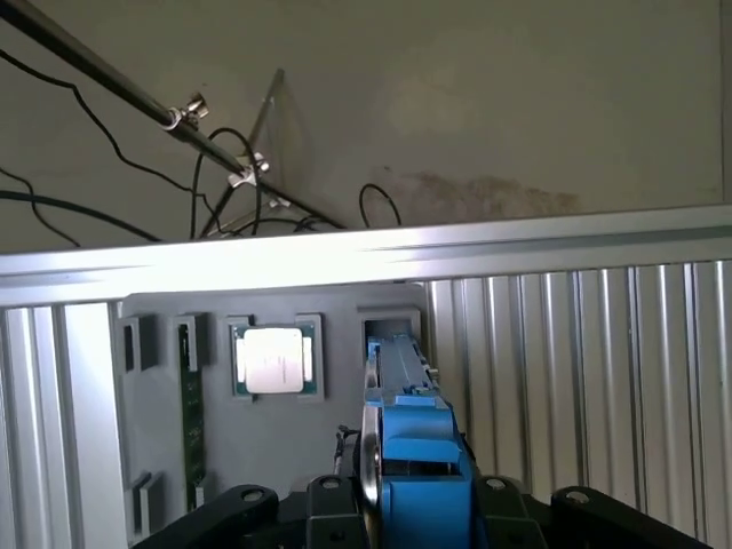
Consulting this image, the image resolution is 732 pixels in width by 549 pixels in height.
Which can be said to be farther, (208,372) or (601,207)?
(601,207)

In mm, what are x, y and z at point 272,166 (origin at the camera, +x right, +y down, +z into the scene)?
(-234, -287, 1139)

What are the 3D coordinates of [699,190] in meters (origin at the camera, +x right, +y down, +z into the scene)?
(0.851, -0.228, 1.133)

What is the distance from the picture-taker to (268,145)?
114.0 centimetres

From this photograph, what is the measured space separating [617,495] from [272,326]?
0.268 meters

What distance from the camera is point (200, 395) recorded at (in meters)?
0.302

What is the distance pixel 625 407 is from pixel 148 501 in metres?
0.327

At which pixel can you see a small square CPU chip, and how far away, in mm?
(275, 357), 290 mm

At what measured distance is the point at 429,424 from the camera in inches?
4.17

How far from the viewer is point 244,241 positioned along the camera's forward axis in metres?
0.309

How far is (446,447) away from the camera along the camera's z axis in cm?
10.1

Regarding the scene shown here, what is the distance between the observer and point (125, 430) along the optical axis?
312 mm

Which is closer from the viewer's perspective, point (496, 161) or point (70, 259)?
point (70, 259)

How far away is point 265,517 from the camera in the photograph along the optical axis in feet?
0.305

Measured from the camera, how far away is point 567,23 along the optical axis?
1.141 m

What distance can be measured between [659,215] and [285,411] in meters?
0.291

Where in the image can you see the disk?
(370,455)

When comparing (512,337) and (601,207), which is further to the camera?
(601,207)

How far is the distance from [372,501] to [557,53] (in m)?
1.310
